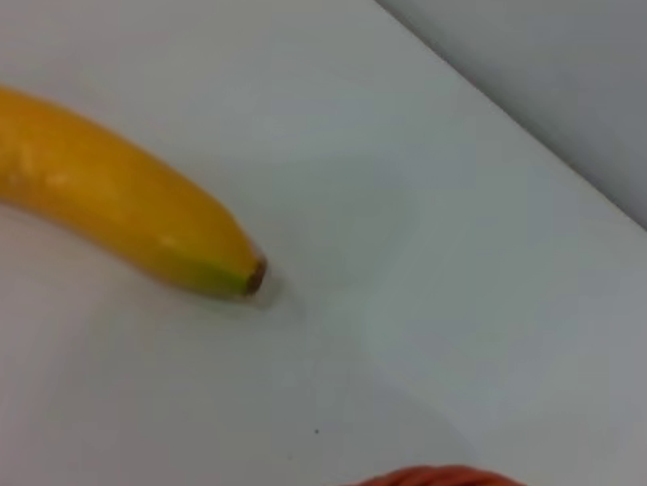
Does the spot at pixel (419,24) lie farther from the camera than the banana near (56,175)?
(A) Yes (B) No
(A) Yes
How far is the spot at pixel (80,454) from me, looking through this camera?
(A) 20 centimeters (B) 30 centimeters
(B) 30 centimeters
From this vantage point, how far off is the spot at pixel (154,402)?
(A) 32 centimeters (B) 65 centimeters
(A) 32 centimeters
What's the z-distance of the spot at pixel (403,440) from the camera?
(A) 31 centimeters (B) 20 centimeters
(A) 31 centimeters
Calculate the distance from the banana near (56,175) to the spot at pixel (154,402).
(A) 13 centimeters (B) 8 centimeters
(B) 8 centimeters
